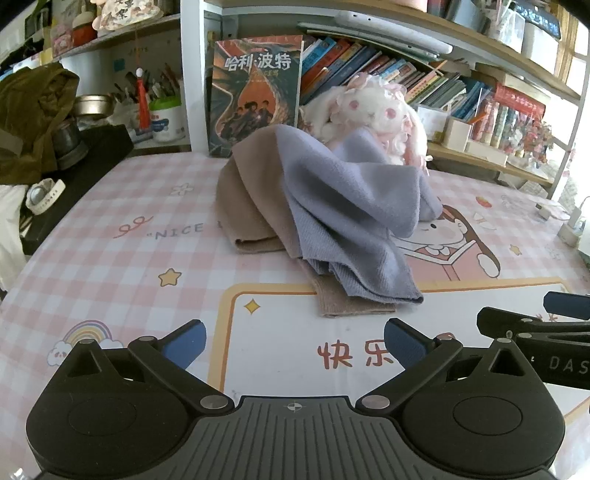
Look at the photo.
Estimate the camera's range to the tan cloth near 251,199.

I'd say 34.1 cm.

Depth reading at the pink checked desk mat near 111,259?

The camera is 28.1 cm from the pink checked desk mat near 111,259.

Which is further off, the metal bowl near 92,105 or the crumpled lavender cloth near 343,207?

The metal bowl is further away.

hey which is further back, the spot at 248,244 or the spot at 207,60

The spot at 207,60 is the farther one.

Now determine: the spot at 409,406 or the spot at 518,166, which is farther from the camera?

The spot at 518,166 is deeper.

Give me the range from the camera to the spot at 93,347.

Its depth is about 7.3 cm.

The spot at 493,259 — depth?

I'd say 31.5 cm.

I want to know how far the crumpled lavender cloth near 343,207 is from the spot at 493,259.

Around 24.0 cm.

